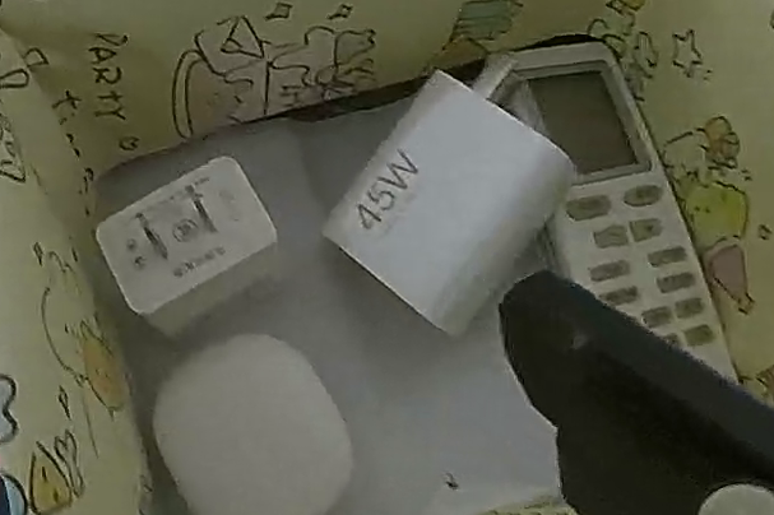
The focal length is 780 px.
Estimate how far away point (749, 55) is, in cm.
17.1
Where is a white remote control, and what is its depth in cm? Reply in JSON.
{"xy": [622, 195], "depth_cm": 21.3}
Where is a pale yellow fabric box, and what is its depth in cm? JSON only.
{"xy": [87, 386], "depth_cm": 16.0}
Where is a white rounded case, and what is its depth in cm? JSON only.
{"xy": [253, 444], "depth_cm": 19.4}
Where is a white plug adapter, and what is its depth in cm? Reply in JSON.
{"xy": [185, 246], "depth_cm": 18.4}
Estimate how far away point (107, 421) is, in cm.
16.7
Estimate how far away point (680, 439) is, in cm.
6.5
